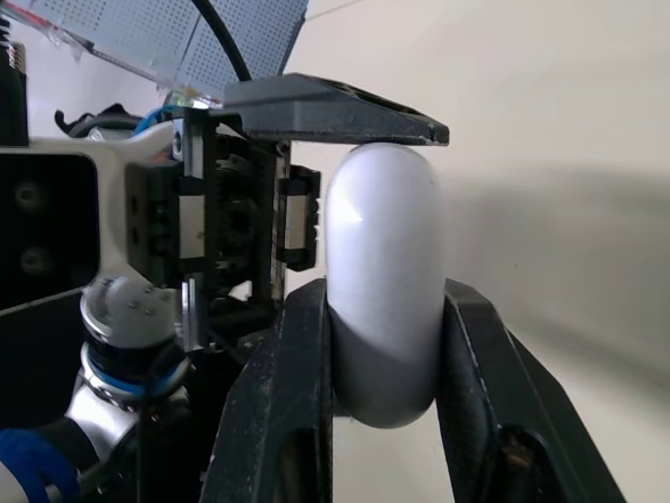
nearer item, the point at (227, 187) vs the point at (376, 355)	the point at (376, 355)
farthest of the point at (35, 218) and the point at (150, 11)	the point at (150, 11)
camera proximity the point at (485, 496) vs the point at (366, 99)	the point at (485, 496)
